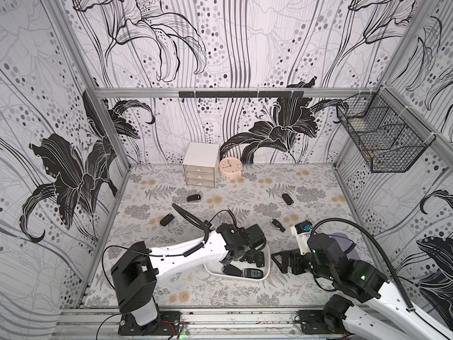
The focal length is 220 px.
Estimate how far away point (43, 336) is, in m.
0.714
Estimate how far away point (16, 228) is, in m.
0.608
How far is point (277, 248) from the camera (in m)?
0.927
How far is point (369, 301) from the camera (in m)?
0.494
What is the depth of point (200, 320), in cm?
76.8
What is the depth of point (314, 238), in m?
0.585
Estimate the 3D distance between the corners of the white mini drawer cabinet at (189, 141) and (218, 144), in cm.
15.3
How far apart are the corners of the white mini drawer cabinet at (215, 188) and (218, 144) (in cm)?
22.5
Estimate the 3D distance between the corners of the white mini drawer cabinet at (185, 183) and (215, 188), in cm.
15.9
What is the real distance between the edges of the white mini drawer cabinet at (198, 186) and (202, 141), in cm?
23.0
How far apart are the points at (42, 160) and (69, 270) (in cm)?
41.6
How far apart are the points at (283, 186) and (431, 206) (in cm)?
55.9
